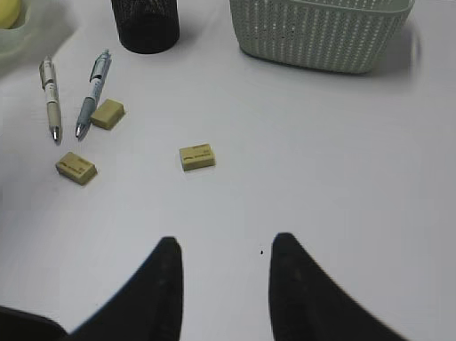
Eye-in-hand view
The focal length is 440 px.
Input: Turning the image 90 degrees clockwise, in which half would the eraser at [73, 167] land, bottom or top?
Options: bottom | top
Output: top
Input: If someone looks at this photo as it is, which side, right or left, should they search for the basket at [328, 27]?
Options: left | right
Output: right
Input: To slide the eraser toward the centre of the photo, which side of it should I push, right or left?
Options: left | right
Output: left
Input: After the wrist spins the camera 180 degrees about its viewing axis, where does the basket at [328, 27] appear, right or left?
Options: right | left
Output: left
